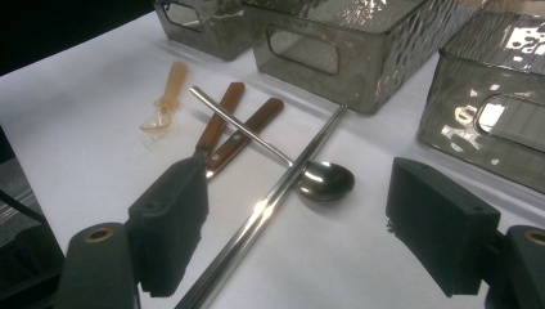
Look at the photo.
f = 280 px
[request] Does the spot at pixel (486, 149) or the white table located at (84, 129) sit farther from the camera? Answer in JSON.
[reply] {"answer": "white table located at (84, 129)"}
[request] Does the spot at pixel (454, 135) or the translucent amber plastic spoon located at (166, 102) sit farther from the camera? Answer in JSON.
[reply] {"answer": "translucent amber plastic spoon located at (166, 102)"}
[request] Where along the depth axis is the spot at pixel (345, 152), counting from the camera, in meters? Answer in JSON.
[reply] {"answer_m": 0.227}
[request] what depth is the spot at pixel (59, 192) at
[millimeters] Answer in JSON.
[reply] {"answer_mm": 242}
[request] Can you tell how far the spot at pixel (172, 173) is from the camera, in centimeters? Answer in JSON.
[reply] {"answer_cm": 8.3}
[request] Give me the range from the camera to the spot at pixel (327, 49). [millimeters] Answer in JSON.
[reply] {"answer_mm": 235}
